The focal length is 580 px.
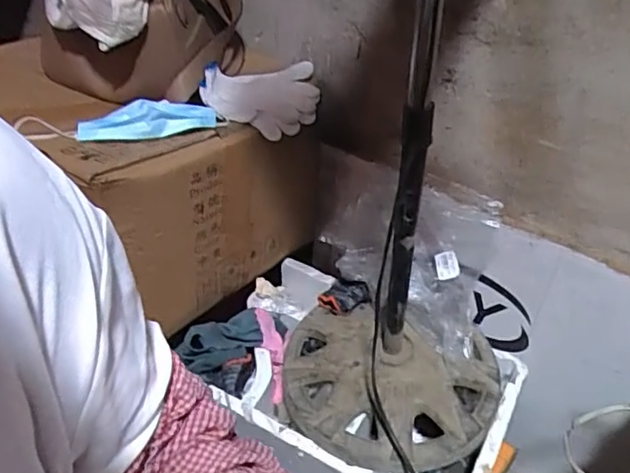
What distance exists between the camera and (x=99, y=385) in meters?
0.264

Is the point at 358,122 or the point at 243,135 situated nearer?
the point at 243,135

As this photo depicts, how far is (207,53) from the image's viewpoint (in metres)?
0.845

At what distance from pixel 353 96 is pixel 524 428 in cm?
56.1

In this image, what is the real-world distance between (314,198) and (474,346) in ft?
1.122

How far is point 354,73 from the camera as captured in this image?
82.9cm

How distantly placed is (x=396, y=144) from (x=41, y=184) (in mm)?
647

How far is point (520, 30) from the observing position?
2.094ft

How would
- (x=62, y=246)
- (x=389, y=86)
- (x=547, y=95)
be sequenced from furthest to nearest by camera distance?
(x=389, y=86)
(x=547, y=95)
(x=62, y=246)

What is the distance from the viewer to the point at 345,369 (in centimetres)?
75.4

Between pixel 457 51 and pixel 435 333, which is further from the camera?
pixel 435 333

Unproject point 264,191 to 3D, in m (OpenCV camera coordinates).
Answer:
(-0.069, -0.062, 0.799)

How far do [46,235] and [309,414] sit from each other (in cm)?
55.3

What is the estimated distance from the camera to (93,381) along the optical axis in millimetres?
260

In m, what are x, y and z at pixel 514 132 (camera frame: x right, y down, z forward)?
(0.242, -0.127, 0.704)

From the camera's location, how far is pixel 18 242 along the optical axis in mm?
214

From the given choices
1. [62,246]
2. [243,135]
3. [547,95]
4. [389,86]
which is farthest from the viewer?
[389,86]

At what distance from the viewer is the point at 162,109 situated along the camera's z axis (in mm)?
709

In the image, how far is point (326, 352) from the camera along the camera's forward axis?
786 mm

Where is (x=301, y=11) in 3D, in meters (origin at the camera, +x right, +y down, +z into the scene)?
(-0.020, -0.318, 0.821)

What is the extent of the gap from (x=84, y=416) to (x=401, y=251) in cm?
43.5

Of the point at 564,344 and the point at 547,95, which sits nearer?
the point at 547,95

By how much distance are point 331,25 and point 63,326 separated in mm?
660
